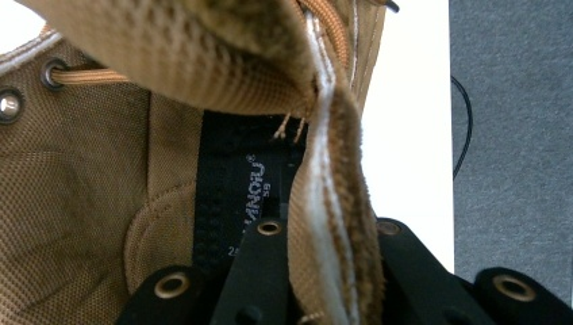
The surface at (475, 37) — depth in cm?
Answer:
89
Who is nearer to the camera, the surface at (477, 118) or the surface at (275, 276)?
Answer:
surface at (275, 276)
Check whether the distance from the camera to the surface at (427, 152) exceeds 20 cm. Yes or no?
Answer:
Yes.
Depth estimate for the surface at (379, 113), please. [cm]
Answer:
35
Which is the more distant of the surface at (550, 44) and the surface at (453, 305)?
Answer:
surface at (550, 44)
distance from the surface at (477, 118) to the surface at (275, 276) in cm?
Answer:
105
